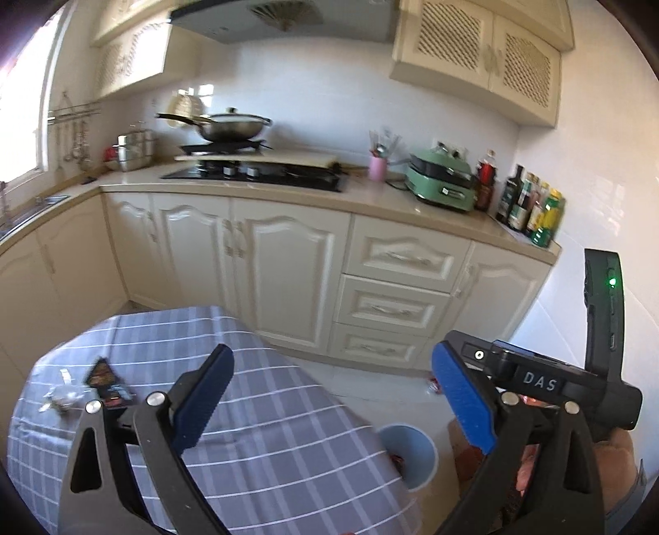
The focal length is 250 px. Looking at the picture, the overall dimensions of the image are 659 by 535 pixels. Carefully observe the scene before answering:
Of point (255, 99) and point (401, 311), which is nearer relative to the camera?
point (401, 311)

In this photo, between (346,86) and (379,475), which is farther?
(346,86)

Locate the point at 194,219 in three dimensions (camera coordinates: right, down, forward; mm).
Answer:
(-509, -210, 832)

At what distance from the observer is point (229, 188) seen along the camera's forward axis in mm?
753

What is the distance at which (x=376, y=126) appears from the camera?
1.07m

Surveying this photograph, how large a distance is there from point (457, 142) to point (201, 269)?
4.385 feet

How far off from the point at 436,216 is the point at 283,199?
0.48 meters

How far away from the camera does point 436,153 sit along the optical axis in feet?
2.56

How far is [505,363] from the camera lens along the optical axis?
0.377 ft

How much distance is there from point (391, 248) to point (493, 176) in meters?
0.64

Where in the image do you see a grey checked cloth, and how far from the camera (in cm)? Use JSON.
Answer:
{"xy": [268, 432], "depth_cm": 23.3}

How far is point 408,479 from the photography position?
635 mm

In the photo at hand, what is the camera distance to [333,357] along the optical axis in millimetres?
1114

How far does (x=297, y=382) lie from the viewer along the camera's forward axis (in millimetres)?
298

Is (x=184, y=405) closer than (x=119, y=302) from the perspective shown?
Yes

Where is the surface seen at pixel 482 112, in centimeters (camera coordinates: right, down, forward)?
(76.7, -82.8, 91.3)

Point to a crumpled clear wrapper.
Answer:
[62,399]

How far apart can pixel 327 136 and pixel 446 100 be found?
2.094 ft

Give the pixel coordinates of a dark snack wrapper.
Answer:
[108,381]

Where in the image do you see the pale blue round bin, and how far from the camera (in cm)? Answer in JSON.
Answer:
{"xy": [414, 455], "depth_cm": 67.1}

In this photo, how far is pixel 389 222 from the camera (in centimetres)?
74.6
